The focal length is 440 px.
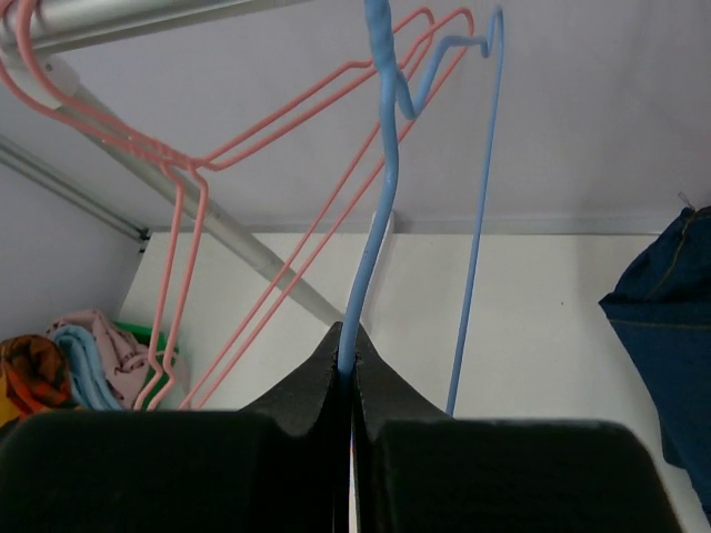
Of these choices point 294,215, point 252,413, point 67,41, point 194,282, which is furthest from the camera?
point 194,282

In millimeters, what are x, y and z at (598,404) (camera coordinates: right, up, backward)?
(258, -143, -457)

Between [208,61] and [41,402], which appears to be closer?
[208,61]

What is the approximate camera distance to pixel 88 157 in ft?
2.212

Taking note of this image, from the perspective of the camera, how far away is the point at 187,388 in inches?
26.61

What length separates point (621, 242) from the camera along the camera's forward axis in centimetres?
51.6

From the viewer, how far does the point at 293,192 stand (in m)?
0.650

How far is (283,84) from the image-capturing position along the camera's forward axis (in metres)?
0.451

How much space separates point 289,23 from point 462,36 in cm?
15.2

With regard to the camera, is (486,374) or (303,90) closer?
(303,90)

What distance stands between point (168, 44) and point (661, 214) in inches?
22.83

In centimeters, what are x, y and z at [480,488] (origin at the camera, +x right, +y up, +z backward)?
(0.9, -1.5, -3.0)

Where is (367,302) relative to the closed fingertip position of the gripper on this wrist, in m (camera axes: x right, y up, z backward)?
(0.020, -0.025, -0.467)

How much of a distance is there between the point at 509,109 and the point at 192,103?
0.354 metres

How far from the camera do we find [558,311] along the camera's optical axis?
0.512 metres

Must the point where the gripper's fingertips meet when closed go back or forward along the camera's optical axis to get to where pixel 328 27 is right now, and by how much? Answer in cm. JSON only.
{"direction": "forward", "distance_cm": 23.0}

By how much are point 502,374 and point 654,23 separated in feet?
1.186

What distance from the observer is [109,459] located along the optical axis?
0.103 feet

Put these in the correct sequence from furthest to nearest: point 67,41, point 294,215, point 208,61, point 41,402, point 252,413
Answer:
1. point 294,215
2. point 41,402
3. point 208,61
4. point 67,41
5. point 252,413

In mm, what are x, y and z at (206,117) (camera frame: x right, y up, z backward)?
(-181, 186, -524)

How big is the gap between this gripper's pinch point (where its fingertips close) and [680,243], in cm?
24.7

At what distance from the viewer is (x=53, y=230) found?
2.535ft

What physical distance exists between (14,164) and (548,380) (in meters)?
0.851

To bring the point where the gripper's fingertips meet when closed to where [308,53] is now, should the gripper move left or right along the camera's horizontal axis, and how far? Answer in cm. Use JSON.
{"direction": "left", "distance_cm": 4.1}

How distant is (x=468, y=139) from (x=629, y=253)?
9.34 inches

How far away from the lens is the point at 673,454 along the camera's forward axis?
39.3cm
